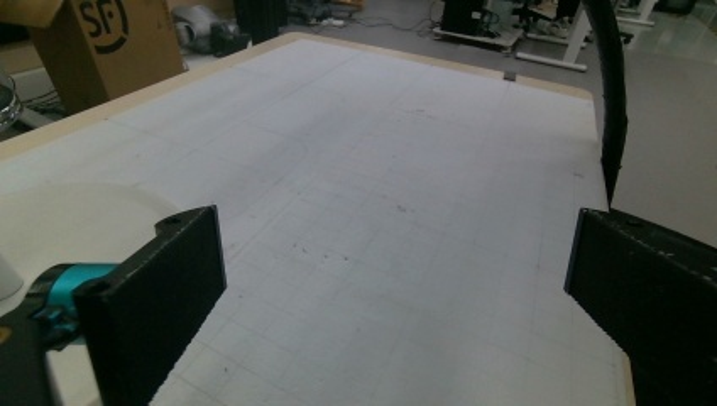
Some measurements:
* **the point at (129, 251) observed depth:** 10 inches.
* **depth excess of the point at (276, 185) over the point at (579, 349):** 4 inches.
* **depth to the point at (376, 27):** 127 inches.
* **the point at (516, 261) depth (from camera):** 11 inches.
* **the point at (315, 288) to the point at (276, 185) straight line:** 5 inches.
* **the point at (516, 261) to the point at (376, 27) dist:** 132 inches.
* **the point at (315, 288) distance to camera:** 10 inches.
